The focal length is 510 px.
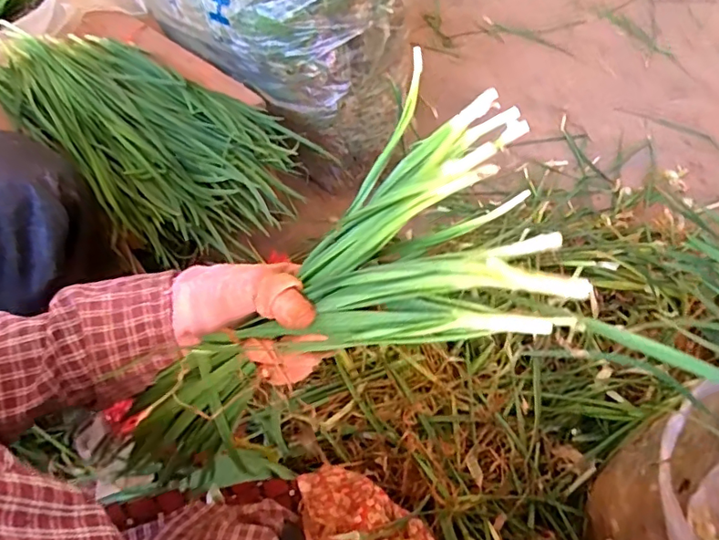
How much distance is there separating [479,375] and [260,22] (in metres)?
0.628

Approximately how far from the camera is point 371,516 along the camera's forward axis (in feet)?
1.487

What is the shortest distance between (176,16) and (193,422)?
77.7cm

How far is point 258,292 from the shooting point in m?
0.332

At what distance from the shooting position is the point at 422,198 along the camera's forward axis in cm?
28.2

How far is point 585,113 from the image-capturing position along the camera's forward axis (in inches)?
46.39

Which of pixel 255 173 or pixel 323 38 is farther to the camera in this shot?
pixel 323 38

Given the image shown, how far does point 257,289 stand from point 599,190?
908 mm

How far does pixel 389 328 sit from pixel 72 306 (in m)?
0.221

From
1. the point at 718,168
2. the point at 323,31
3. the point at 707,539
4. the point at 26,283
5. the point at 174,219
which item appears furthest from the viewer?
the point at 718,168

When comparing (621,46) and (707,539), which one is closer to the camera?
(707,539)

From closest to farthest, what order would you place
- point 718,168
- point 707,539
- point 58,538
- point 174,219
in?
1. point 58,538
2. point 707,539
3. point 174,219
4. point 718,168

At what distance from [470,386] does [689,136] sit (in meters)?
0.887

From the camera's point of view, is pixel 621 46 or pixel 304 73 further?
pixel 621 46

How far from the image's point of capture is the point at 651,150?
1.092 metres

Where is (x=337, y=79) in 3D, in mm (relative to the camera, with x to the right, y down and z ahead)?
(-35, -316, 855)

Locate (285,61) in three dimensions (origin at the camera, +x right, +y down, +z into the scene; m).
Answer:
(-0.118, -0.338, 0.842)

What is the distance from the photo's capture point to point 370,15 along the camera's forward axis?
83.0cm

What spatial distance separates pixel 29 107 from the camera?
2.471 ft

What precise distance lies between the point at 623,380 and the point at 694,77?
1.008 metres

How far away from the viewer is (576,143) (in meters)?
1.127

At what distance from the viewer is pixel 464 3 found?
1510 mm

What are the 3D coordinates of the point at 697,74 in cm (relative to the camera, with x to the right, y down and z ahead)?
(88.3, -51.1, 126.9)
